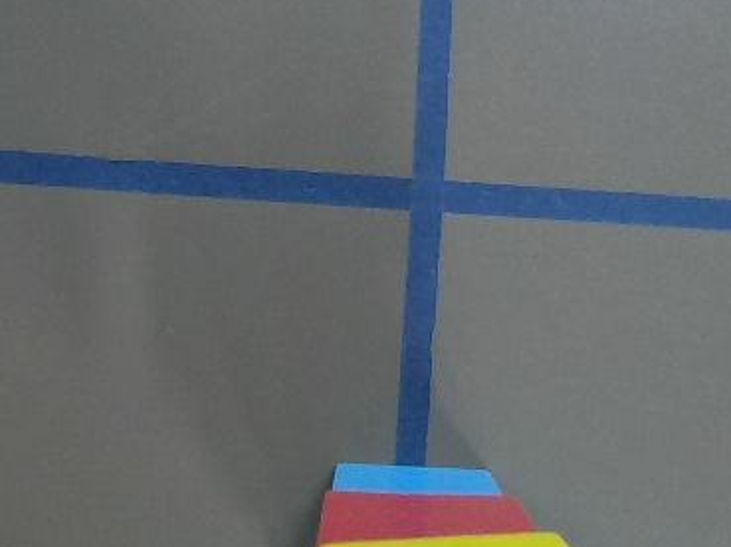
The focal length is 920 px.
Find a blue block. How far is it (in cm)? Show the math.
Position in the image: (359, 478)
Endpoints: (335, 477), (496, 483)
Span in pixels = √((496 − 335)² + (483 − 477)²) = 161 px
Actual span ≈ 4.8 cm
Distance = focal length × actual span / span in pixels = 920 × 4.8 / 161 = 27.4 cm
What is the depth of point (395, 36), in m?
0.285
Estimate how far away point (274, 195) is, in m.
0.285
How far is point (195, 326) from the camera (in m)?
0.284
